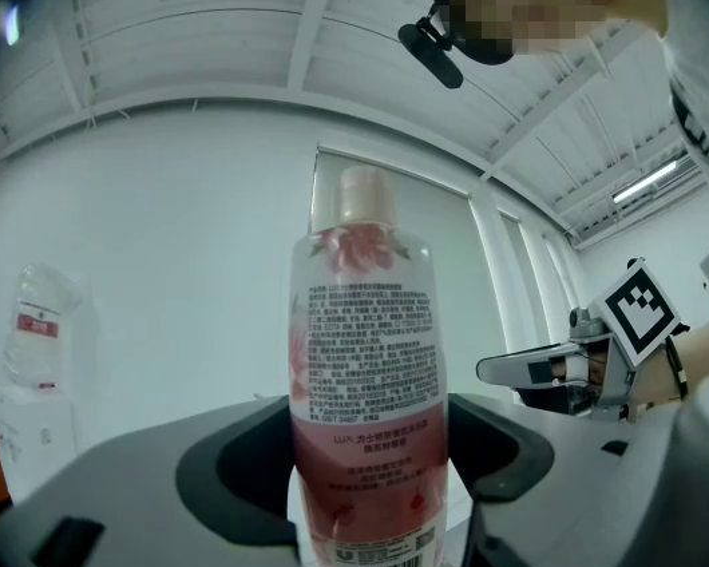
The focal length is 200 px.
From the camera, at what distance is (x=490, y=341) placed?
4.030ft

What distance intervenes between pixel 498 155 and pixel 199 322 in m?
2.52

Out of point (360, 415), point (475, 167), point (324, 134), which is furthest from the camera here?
point (475, 167)

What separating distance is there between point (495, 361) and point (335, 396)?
17.6 centimetres

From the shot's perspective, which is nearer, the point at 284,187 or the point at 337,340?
the point at 337,340

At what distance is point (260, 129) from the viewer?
1072 mm

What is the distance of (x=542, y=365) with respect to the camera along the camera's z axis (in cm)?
12.0

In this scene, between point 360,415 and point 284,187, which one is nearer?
point 360,415

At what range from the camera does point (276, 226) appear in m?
0.87

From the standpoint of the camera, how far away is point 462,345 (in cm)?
114.2

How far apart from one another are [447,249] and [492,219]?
0.68 meters

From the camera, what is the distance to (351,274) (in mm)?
75

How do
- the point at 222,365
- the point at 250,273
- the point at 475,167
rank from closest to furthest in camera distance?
the point at 222,365
the point at 250,273
the point at 475,167

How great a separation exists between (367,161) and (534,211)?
248.1 cm

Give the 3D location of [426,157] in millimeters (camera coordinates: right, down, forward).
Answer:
(585, -1094, 1511)

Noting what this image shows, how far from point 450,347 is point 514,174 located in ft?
7.15

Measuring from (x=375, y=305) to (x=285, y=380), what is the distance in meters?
0.73

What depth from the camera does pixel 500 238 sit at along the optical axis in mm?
1480

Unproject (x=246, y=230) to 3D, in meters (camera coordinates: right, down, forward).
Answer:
(-0.468, -0.231, 0.826)

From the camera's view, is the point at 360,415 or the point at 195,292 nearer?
the point at 360,415

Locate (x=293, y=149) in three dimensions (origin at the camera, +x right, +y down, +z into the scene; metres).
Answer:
(-0.375, -0.802, 1.083)

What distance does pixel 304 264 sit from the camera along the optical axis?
0.09 metres

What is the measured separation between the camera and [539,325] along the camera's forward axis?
1.51 meters
